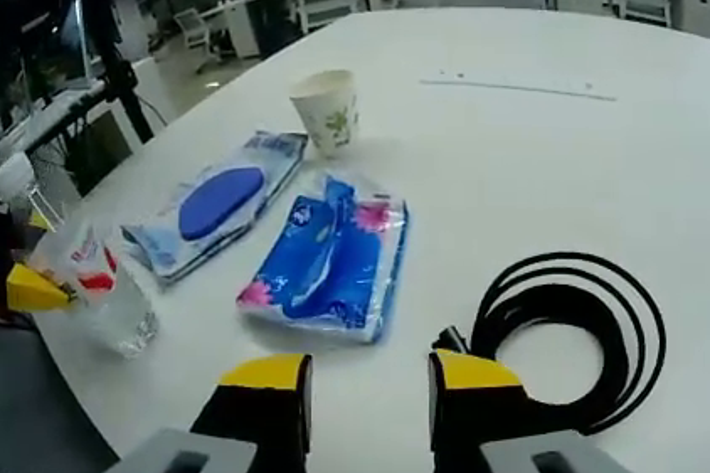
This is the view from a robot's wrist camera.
Query: Before I pick it up, is the paper cup near (327, 96) wider than 9 centimeters? (Y/N)
Result: N
Query: How much distance lies between the wipes pack near (214, 209) and the paper cup near (327, 96), point to point in cm?
Result: 16.1
